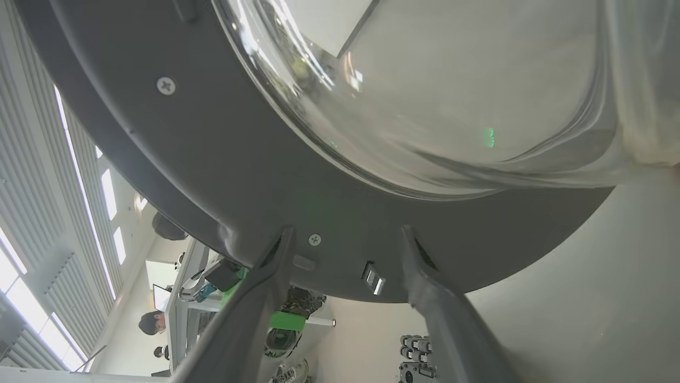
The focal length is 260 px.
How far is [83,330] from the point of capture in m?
2.638

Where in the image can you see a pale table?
[178,335]

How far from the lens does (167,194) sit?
12.0cm

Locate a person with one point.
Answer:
[150, 323]
